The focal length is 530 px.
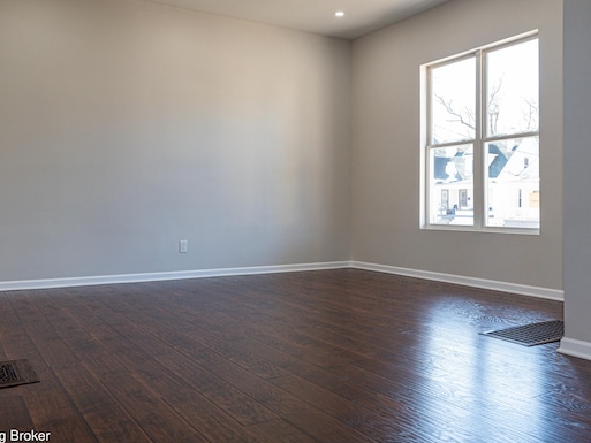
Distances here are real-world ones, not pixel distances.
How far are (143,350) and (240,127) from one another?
3.55 m

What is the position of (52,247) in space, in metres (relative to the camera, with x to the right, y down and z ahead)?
(-2.25, 0.25, 4.90)

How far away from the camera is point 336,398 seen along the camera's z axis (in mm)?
2122

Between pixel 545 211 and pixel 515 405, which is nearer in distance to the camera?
pixel 515 405

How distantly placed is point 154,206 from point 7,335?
2439 mm

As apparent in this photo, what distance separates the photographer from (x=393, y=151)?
602 centimetres

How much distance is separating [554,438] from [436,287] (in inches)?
132

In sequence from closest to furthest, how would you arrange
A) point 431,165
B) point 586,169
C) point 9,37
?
point 586,169
point 9,37
point 431,165

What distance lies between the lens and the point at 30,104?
4786 mm

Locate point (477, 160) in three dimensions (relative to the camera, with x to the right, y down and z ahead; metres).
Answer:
(1.76, -0.59, 5.15)

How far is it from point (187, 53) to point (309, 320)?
3374 millimetres

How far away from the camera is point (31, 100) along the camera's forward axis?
4.79m

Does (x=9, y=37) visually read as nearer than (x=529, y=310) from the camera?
No

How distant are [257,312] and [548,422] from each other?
2.27 m

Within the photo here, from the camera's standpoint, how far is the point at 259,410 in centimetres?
199

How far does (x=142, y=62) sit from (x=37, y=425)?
4198 mm

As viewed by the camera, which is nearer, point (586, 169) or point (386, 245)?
point (586, 169)

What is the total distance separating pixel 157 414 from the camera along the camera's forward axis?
195 cm

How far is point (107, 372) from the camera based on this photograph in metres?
2.44

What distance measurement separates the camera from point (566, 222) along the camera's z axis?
2.77m

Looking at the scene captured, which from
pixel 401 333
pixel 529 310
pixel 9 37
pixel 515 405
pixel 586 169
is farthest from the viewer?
pixel 9 37

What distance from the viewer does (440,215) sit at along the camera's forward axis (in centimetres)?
561

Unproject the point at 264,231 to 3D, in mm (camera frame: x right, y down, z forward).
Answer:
(-357, 118, 6097)
